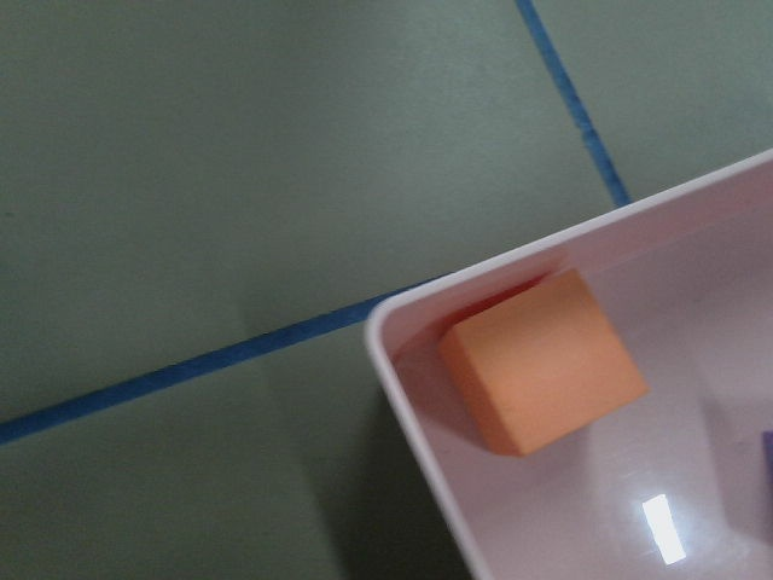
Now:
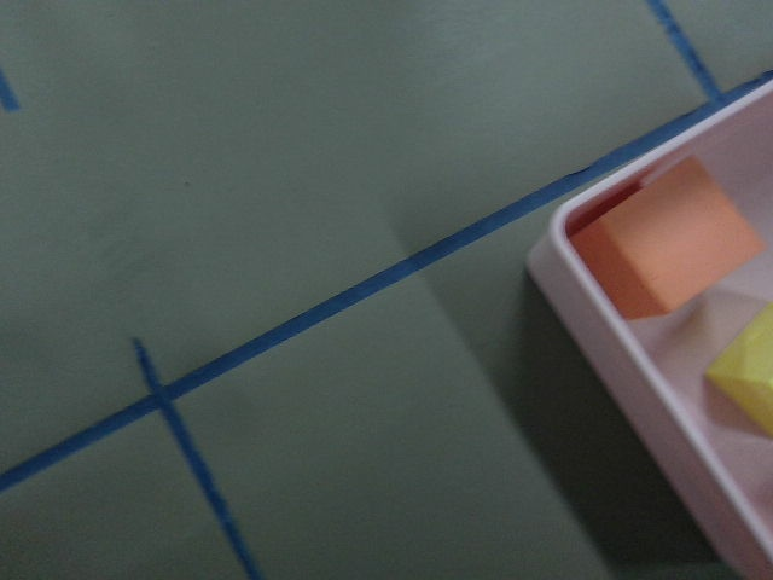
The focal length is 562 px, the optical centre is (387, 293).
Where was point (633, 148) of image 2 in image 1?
hidden
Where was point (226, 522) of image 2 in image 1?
out of view
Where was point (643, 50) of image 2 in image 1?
[554, 151]
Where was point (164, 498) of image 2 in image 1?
out of view
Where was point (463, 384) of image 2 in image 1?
[283, 507]
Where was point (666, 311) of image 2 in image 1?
[520, 453]
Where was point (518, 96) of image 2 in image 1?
[409, 178]
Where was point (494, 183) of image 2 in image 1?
[366, 269]
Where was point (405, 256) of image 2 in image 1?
[245, 338]
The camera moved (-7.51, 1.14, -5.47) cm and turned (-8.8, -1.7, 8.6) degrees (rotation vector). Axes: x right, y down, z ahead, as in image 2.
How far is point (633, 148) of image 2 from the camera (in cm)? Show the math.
Match in image 1: hidden, so can't triangulate
Depth ≈ 35.4 cm
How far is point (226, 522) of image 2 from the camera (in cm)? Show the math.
Match in image 1: out of view, so can't triangulate
Depth ≈ 33.7 cm
